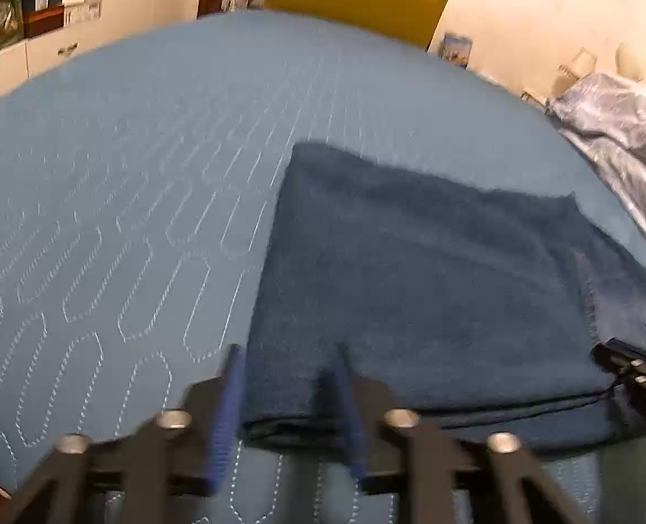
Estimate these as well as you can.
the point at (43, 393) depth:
0.100 m
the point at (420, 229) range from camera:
0.232 m
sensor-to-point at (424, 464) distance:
0.062 m
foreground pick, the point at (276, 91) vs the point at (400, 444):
the point at (400, 444)
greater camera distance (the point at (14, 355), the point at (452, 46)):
the point at (452, 46)
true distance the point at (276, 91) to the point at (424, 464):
0.415 m
